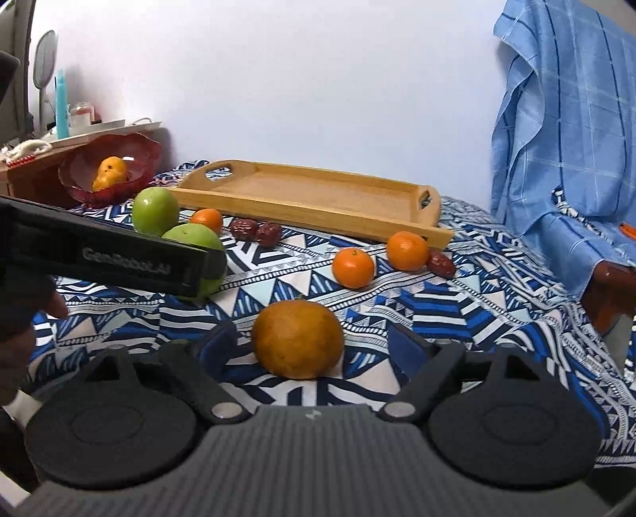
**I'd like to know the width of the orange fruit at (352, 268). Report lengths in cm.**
3.4 centimeters wide.

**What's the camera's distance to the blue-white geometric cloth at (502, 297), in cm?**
The depth is 24.3 centimeters.

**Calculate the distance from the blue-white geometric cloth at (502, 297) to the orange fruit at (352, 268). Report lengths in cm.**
I get 15.5 centimeters.

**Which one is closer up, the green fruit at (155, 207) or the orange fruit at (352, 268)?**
Should be the orange fruit.

